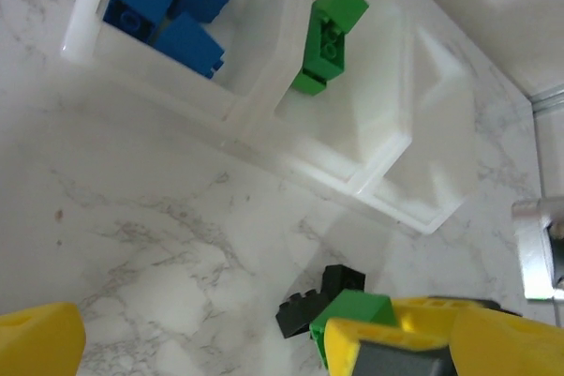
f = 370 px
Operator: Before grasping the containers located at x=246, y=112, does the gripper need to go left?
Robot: yes
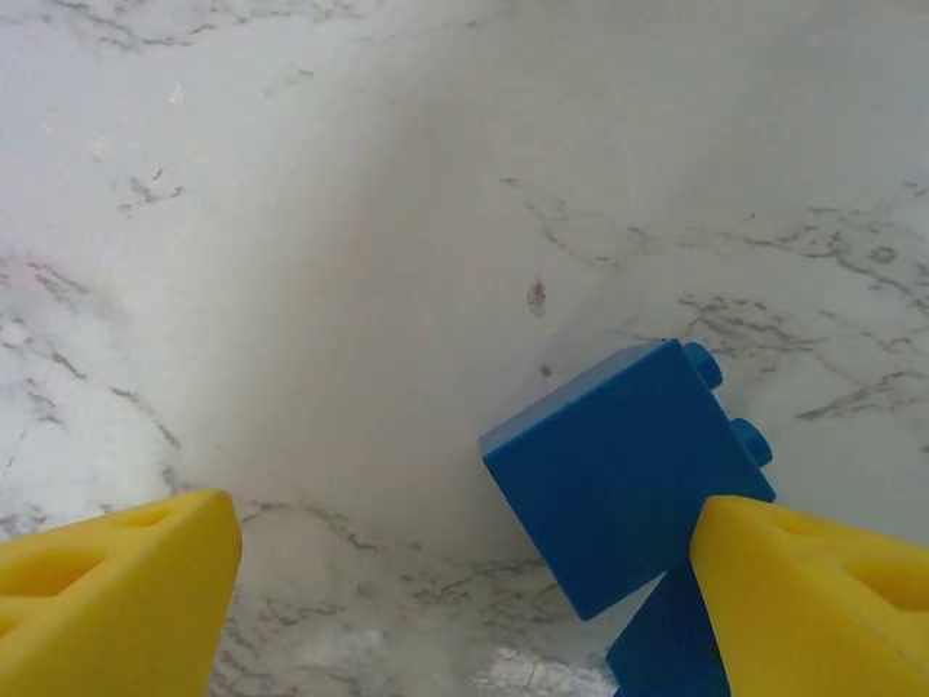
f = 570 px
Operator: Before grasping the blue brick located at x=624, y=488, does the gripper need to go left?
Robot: no
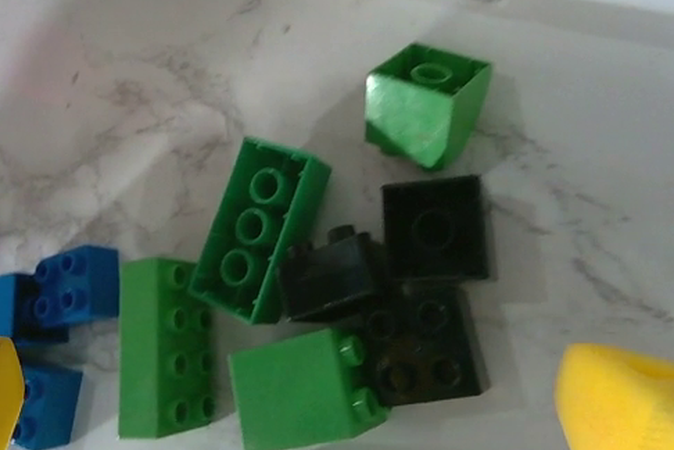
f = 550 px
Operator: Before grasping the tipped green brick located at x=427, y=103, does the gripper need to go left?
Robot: no
